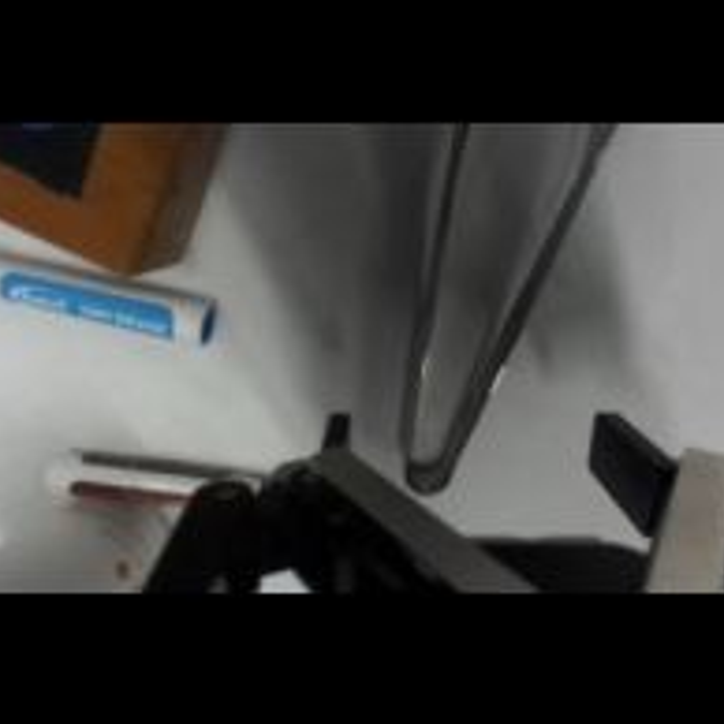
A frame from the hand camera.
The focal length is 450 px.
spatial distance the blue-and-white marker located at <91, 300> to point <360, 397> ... 4.5 inches
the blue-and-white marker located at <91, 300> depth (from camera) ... 7.2 inches
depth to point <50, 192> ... 5.9 inches
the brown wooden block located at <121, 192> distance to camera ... 5.9 inches
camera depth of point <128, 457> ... 8.6 inches
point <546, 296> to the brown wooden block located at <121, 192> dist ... 6.4 inches
